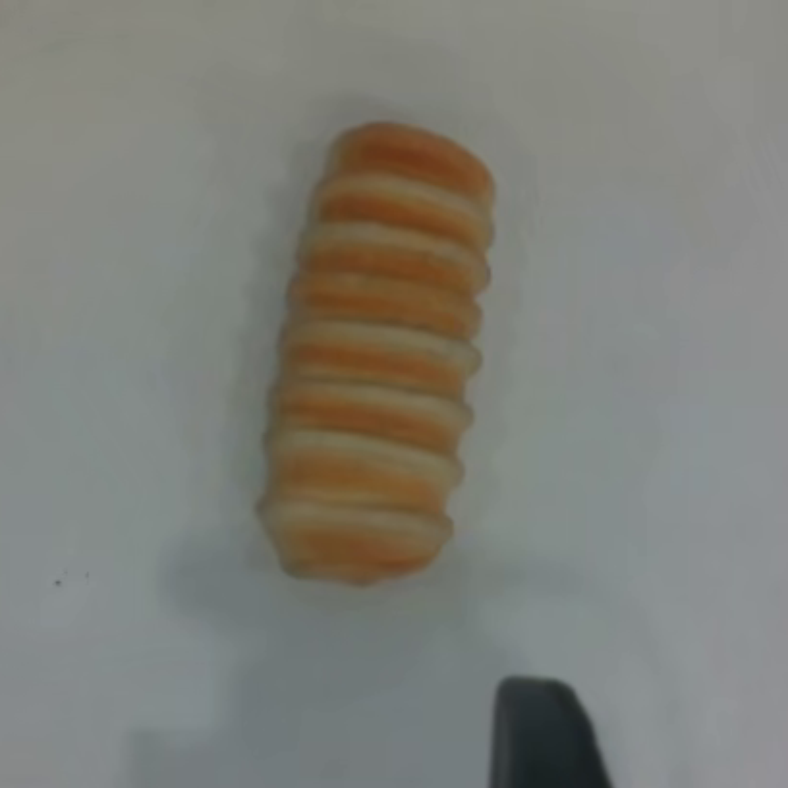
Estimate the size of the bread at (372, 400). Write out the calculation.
Real size ≈ 14.2 cm
Opposite edges: (347, 582), (411, 129)
Apparent size = √((411 − 347)² + (582 − 129)²) = 457 px
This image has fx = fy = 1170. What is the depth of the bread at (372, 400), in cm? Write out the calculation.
Distance from the camera = focal length × real size ÷ apparent size = 1170 × 14.2 ÷ 457 = 36.4 cm
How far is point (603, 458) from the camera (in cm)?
40.2
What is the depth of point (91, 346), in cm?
38.1
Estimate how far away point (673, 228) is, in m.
0.414
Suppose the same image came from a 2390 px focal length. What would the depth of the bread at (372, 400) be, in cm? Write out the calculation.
Distance from the camera = focal length × real size ÷ apparent size = 2390 × 14.2 ÷ 457 = 74.3 cm
